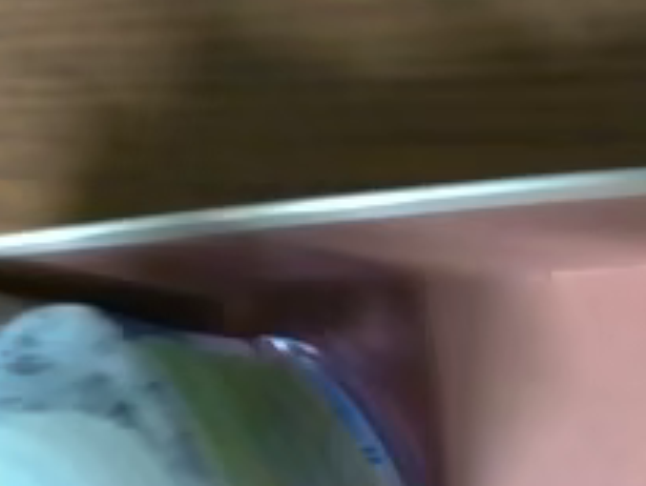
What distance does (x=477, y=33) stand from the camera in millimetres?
252

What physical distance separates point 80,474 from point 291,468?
47mm

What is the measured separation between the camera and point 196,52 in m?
0.28

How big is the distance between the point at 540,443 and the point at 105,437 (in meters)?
0.12

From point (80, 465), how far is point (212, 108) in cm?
15.5

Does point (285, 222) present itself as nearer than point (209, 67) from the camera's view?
Yes

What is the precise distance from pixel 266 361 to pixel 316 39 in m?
0.10

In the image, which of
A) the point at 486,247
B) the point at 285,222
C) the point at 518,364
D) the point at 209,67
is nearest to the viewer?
the point at 285,222

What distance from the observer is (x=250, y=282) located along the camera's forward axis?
23.1 cm

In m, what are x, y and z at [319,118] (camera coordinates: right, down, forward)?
(0.000, -0.031, 0.264)

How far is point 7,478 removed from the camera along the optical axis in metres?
0.13

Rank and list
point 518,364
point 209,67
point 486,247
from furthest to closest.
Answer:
1. point 209,67
2. point 518,364
3. point 486,247

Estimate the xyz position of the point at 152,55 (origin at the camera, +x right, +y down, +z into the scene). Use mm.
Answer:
(-45, -50, 285)

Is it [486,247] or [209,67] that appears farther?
[209,67]

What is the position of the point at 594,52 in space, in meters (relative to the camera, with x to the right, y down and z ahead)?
(0.064, -0.044, 0.240)

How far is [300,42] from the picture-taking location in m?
0.27

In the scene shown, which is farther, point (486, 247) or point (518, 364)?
point (518, 364)

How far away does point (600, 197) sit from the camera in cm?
15.4

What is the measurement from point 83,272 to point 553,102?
11.5 centimetres

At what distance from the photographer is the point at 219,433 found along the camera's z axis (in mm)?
159

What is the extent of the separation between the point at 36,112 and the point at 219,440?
0.546 ft

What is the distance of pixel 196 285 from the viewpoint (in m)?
0.23

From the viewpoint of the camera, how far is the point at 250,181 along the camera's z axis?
268 mm
